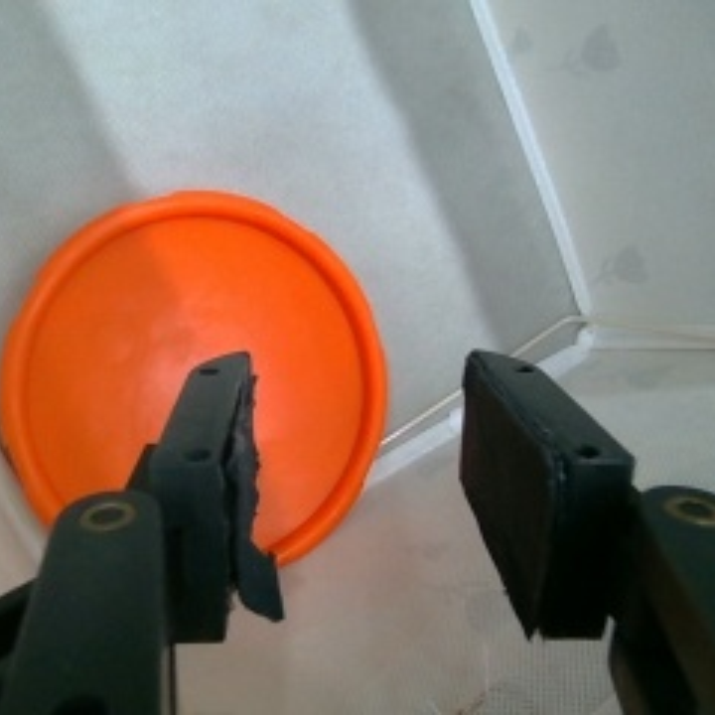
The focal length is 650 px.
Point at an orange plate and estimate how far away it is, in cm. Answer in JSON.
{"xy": [189, 278], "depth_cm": 24.2}
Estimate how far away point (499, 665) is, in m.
0.161
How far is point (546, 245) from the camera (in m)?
0.311
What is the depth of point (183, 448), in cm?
7.8
